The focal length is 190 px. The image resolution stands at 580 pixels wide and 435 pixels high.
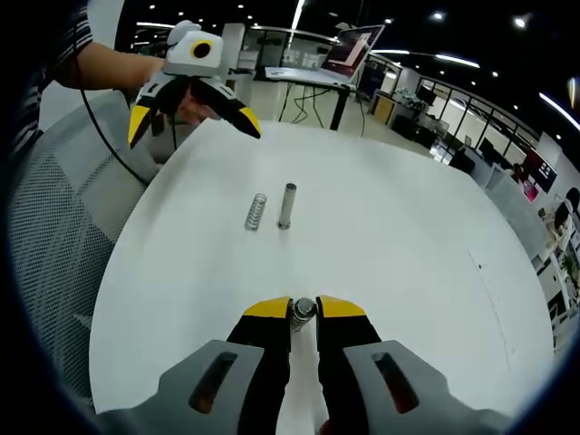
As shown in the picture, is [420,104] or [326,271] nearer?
[326,271]

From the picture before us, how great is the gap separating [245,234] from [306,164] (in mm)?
200

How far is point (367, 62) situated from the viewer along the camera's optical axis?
4074 mm

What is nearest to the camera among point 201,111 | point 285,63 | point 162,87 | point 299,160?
point 162,87

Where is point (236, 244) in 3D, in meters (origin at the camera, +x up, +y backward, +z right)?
(-0.032, -0.200, -0.068)

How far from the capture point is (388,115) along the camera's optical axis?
13.719 feet

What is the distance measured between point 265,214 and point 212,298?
0.125m

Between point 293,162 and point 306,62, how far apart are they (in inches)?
217.85

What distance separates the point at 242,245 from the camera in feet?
0.658

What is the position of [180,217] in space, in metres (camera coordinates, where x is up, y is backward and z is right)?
(-0.003, -0.208, -0.147)

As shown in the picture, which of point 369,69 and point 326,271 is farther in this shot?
point 369,69

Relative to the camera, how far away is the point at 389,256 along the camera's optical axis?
22.8 centimetres

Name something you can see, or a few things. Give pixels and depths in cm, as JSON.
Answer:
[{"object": "loose spring", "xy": [256, 211], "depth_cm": 23.5}, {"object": "bare pin", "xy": [287, 206], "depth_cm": 20.7}]

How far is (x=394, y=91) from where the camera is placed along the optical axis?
419.3 cm

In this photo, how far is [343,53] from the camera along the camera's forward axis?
50.4cm

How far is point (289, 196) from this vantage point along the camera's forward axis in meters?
0.197

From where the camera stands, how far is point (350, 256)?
0.714 ft

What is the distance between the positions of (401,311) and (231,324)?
0.175 m
